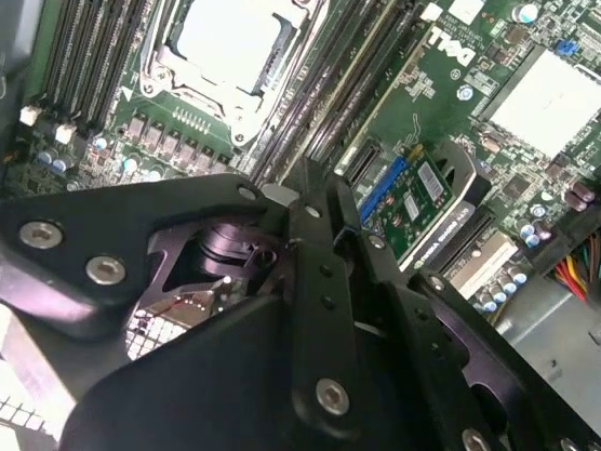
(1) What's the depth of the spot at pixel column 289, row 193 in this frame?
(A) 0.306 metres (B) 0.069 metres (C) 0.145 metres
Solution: C
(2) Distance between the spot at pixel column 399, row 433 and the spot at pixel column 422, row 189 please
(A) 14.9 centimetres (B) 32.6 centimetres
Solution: A
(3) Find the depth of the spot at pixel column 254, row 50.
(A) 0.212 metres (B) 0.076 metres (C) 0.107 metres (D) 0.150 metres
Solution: A
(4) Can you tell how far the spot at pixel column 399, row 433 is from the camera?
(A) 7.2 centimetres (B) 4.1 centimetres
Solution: A
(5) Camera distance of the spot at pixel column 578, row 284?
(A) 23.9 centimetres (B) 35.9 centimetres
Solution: A
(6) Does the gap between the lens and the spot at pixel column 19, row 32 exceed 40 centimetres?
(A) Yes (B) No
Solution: B
